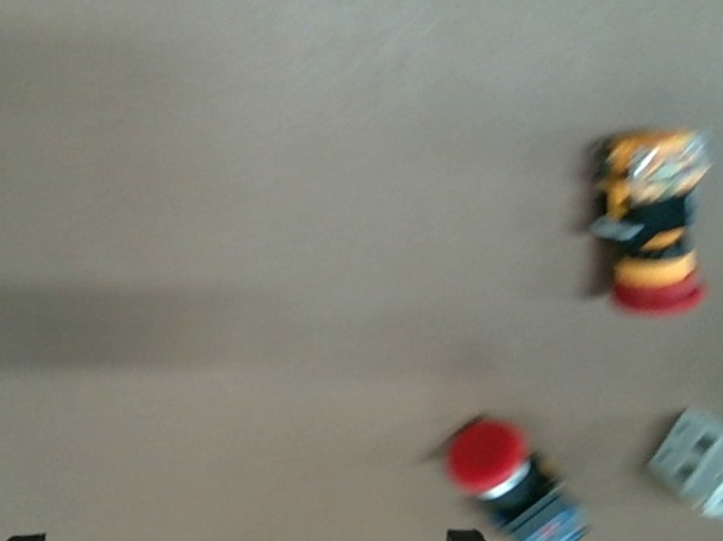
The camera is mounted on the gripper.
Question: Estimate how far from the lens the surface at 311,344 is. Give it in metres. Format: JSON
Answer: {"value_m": 0.303}

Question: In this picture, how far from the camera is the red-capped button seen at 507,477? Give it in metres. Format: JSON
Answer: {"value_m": 0.317}

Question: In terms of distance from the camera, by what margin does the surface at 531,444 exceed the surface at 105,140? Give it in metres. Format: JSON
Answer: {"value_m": 0.107}

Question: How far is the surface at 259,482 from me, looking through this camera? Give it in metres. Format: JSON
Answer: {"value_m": 0.318}

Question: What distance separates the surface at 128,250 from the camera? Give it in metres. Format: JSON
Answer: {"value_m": 0.266}

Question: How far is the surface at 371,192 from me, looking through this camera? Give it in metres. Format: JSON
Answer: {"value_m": 0.289}

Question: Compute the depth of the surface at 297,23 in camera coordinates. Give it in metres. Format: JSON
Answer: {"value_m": 0.259}

